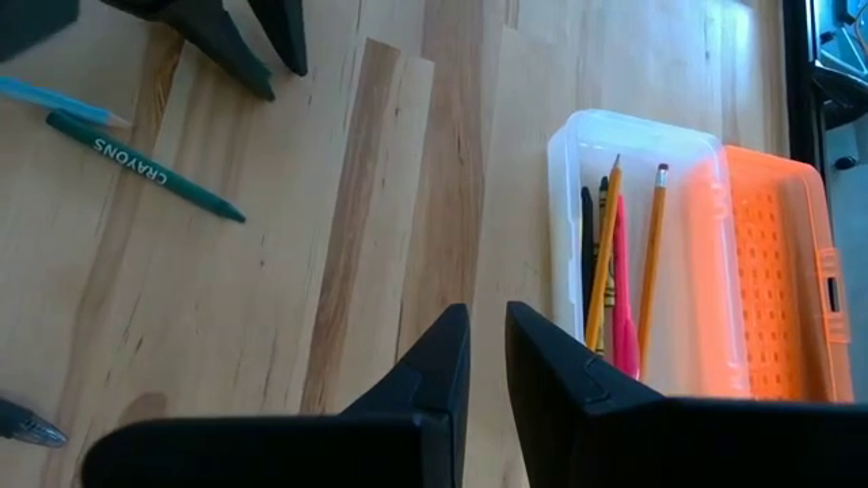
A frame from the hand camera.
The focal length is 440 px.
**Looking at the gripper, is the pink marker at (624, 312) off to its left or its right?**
From what I can see, right.

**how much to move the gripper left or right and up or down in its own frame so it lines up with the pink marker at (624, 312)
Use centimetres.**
Move 10.7 centimetres to the right and 8.3 centimetres down.

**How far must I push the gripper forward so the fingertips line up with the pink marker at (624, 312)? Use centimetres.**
Estimated 15.1 centimetres.

